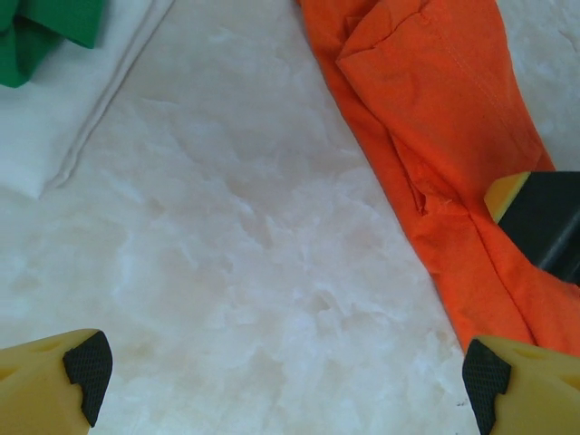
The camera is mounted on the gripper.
the green shirt near (x=51, y=27) approach depth from fingertips - 12.8 centimeters
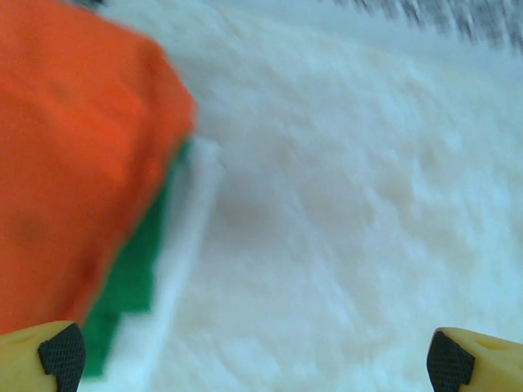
the orange shirt near (x=55, y=159) approach depth from fingertips - 9.1 centimeters
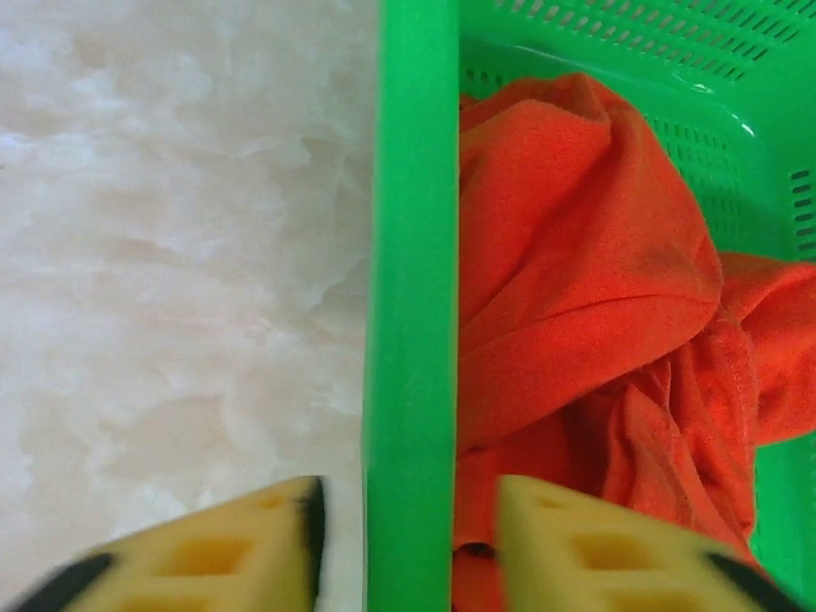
the orange-red t-shirt near (x=575, y=281) approach depth from fingertips - 5.1 centimeters
